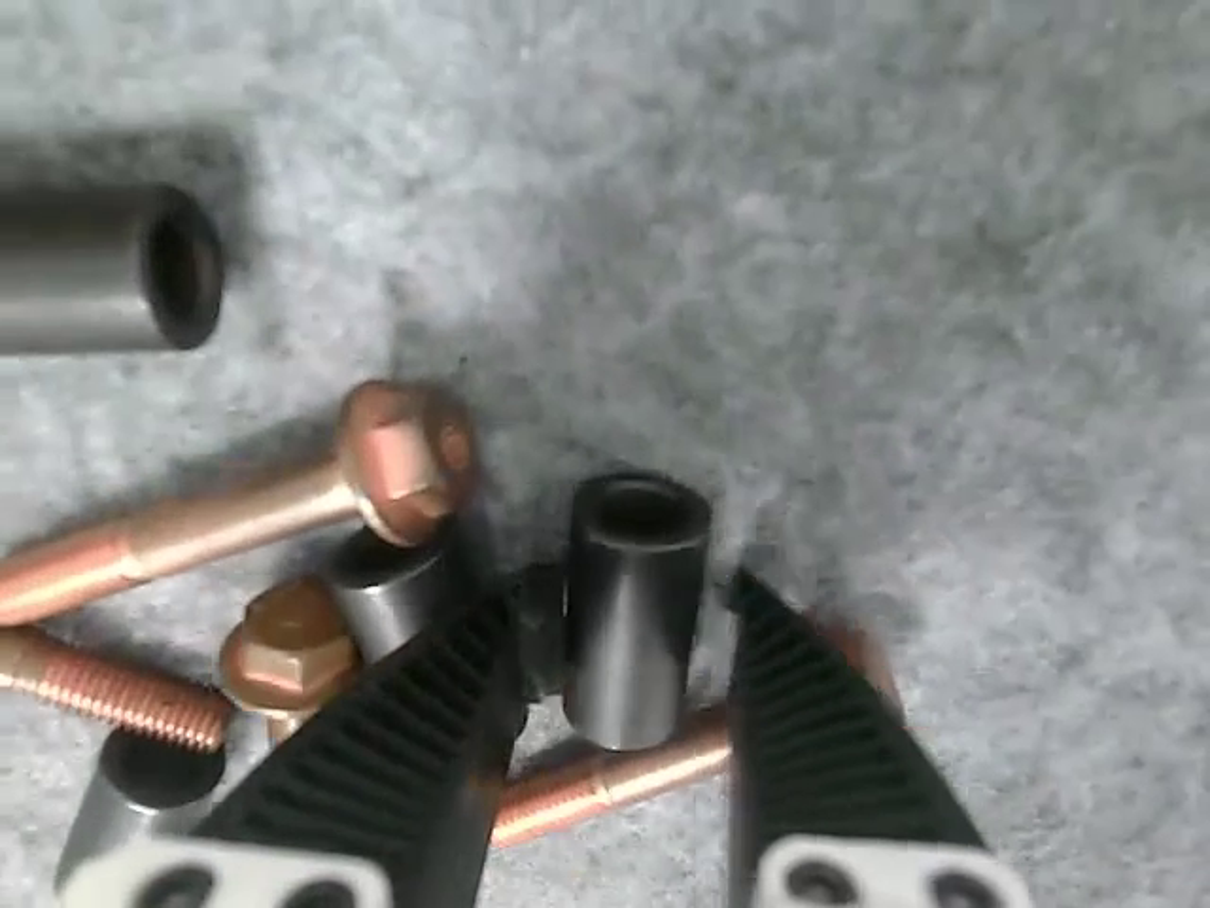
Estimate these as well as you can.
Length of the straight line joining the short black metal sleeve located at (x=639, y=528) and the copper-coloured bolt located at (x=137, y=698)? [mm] 82
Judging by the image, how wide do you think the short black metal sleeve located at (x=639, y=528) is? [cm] 1.7
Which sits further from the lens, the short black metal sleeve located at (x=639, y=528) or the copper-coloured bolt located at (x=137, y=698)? copper-coloured bolt
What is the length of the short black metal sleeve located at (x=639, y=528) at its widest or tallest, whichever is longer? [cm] 3.7
